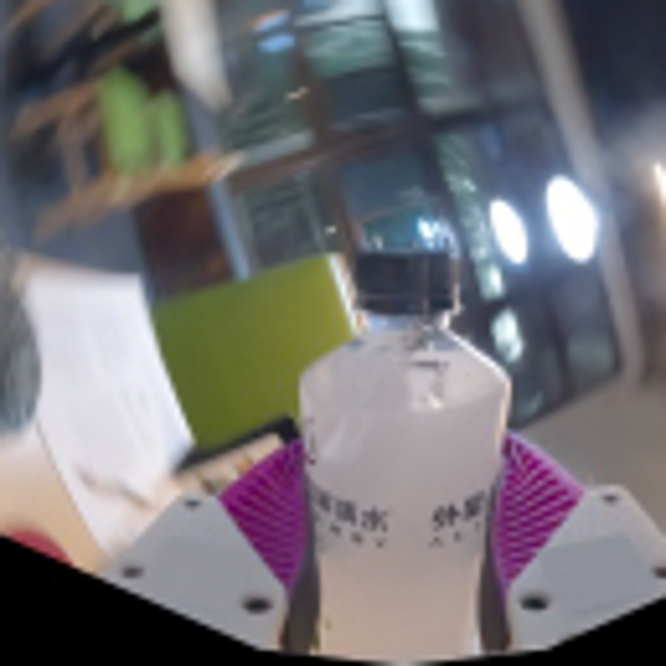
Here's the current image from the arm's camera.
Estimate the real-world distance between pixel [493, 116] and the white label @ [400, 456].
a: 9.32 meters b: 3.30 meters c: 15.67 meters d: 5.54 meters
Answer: b
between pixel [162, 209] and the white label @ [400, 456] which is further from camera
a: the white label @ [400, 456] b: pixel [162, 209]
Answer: b
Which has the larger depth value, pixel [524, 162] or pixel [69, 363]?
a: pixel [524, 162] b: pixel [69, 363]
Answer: a
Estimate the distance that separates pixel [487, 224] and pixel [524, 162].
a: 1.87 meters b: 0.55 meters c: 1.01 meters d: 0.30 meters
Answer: b
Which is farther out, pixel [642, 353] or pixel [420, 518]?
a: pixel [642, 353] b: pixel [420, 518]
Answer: a
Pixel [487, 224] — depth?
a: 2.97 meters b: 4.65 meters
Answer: a
